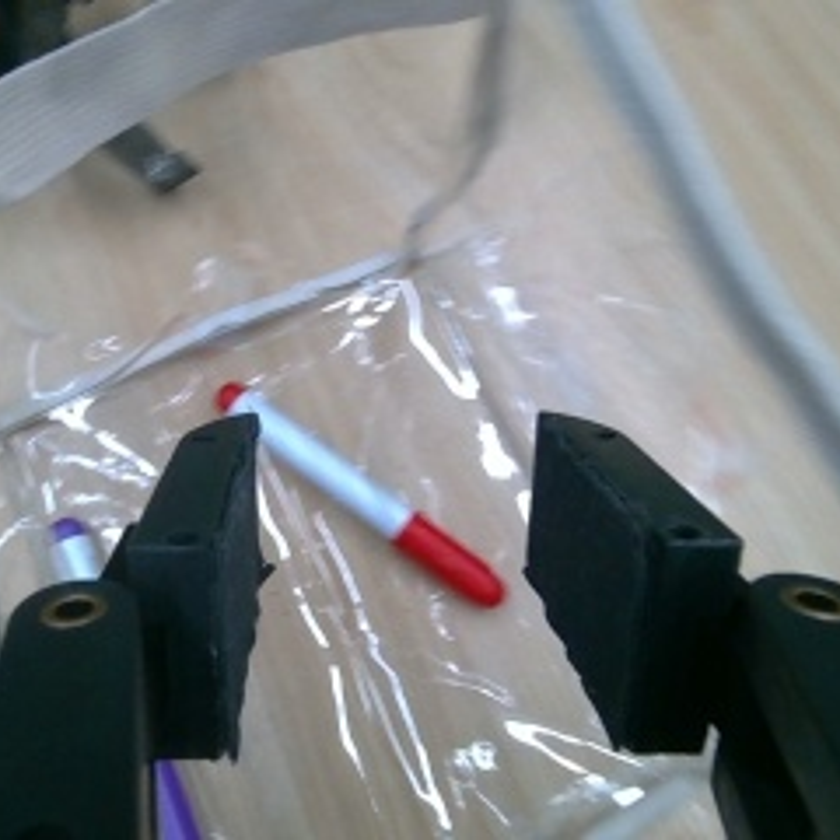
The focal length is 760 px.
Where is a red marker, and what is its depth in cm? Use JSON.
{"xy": [292, 446], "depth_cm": 30.1}
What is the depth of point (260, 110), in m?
0.370
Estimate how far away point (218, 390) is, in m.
0.318
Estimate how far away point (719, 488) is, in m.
0.316
